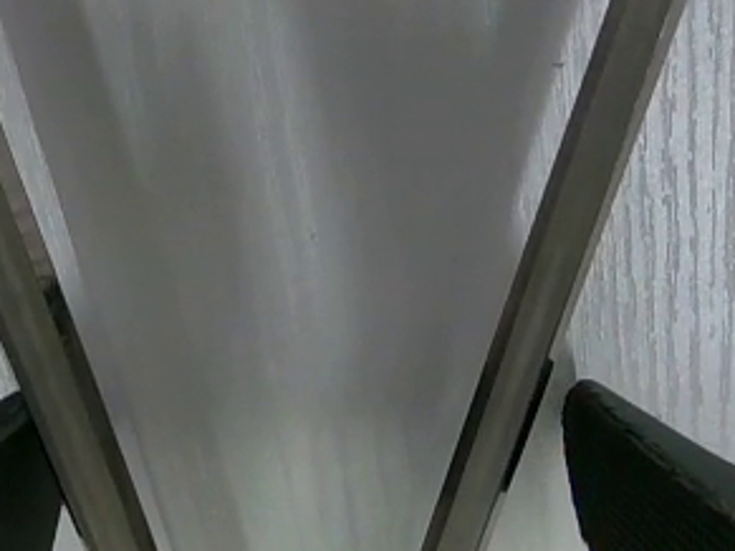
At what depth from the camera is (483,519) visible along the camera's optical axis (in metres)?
0.158

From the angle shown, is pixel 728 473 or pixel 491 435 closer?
pixel 728 473

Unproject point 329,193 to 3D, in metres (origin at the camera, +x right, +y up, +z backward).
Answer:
(-0.005, 0.011, -0.138)

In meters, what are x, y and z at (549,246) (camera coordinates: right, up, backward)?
(0.026, 0.004, -0.142)

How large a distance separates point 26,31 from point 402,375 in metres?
0.072

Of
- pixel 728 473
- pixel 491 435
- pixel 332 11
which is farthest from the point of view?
pixel 491 435

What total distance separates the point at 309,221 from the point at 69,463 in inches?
2.06

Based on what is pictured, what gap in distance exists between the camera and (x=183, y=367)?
0.480ft

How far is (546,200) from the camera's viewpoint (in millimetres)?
140

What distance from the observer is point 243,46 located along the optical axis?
13.0 cm

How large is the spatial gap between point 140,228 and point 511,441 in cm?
6.5

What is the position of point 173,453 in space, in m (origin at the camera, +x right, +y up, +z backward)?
(-0.030, -0.028, -0.151)

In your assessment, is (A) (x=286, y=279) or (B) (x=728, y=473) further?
(A) (x=286, y=279)

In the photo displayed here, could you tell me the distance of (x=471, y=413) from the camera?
15.2cm

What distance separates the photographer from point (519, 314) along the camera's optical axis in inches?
5.74

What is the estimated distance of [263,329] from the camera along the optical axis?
0.475 feet

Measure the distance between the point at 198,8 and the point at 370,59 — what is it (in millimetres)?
24

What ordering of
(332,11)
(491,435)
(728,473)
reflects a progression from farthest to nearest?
(491,435) > (332,11) > (728,473)

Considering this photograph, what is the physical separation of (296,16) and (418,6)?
0.62 inches

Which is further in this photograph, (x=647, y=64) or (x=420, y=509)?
(x=420, y=509)

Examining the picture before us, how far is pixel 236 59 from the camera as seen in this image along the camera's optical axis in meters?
0.131

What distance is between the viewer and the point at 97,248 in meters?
0.139

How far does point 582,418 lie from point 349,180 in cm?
4.7
